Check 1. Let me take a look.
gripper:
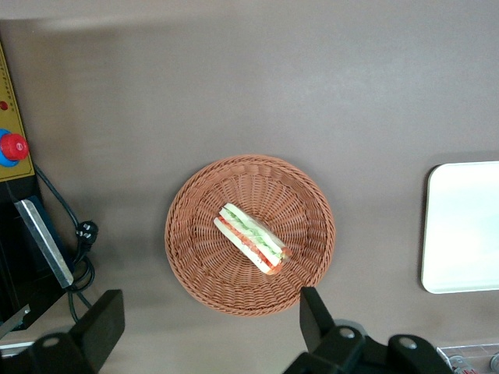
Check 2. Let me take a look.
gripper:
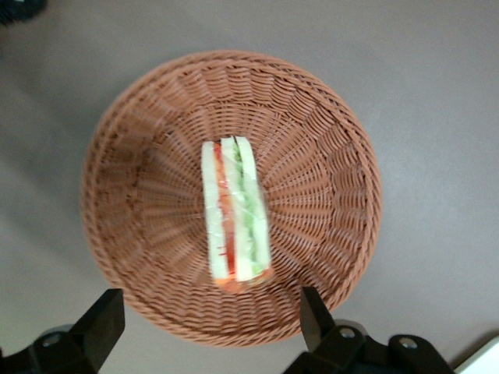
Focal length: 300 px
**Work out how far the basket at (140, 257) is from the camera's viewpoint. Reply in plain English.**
Maybe 33.3 cm.

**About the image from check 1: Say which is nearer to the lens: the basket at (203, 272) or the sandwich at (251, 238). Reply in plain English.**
That would be the sandwich.

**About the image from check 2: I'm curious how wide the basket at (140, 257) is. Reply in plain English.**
Maybe 28.8 cm.

